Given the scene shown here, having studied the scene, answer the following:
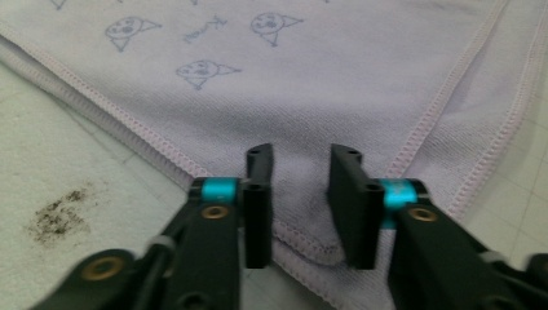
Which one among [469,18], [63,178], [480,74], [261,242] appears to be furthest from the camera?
[469,18]

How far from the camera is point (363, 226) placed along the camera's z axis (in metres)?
0.072

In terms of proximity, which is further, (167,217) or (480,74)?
(480,74)

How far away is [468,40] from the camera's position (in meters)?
0.164

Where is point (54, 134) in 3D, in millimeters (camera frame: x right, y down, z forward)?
(-99, -9, 126)

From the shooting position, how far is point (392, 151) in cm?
10.6

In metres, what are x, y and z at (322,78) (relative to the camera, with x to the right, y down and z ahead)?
(0.023, -0.037, 0.135)

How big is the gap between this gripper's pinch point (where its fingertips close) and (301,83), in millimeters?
44

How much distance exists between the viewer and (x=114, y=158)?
0.395ft

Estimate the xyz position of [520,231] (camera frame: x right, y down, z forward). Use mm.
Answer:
(95, 30, 108)

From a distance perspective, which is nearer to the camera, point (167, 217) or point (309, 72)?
point (167, 217)

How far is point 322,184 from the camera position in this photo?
0.099 m

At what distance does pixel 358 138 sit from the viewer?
0.358 ft

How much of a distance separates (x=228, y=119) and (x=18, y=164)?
92 mm

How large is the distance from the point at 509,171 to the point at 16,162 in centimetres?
21.1

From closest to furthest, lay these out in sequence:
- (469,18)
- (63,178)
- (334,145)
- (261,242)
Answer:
(261,242) < (334,145) < (63,178) < (469,18)

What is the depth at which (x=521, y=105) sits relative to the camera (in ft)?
0.413

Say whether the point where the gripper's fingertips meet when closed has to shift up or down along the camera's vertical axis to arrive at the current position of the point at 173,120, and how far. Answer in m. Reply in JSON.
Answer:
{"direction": "up", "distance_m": 0.021}

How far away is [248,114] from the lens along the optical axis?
0.361 feet

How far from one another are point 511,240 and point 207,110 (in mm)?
127

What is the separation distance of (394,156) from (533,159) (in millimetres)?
74

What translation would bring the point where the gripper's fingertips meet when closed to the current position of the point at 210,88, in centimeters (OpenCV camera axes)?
(-3.7, -3.5, 0.4)

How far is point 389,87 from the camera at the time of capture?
5.22 inches

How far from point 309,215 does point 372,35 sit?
0.122m

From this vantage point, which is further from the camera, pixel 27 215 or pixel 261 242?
pixel 27 215

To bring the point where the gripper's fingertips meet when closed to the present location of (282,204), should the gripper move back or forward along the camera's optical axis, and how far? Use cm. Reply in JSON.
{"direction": "back", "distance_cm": 1.9}
